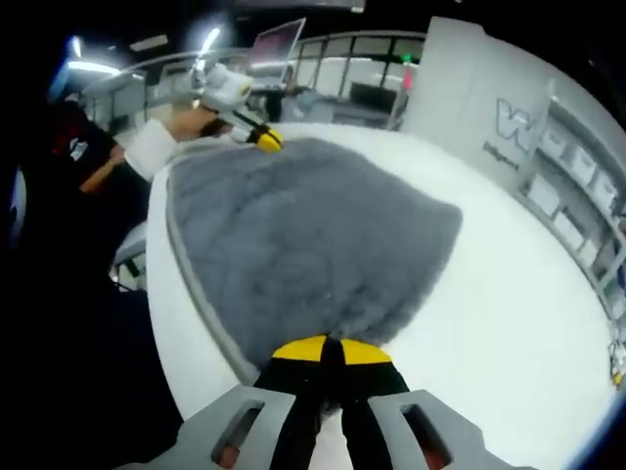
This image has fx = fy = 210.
Query: What distance is the spot at (470,332) from the camera at? (in inches) Round it. Leave out the unit.
Result: 5
Query: For the spot at (340,84) and the spot at (477,235), whose distance to the camera is larger?
Result: spot at (340,84)
Query: Let me know how far beyond the spot at (311,355) the spot at (439,338) sits along the viewing direction. (in inches) Round it. Leave out the unit.
Result: 2
Query: i need the depth for the spot at (445,224)
(in inches) Round it. Leave out the unit.
Result: 9
Query: Estimate, in the real 3D scene, the distance from the spot at (470,332) to the spot at (311,355). (in inches) Round it. Leave out the unit.
Result: 6
Query: The spot at (159,152) is how far from the camera? (in inches) Round it. Leave out the unit.
Result: 13
Query: Give an estimate of the distance between the spot at (439,338) and the spot at (340,84). (in inches) Round it. Leave out the unit.
Result: 182
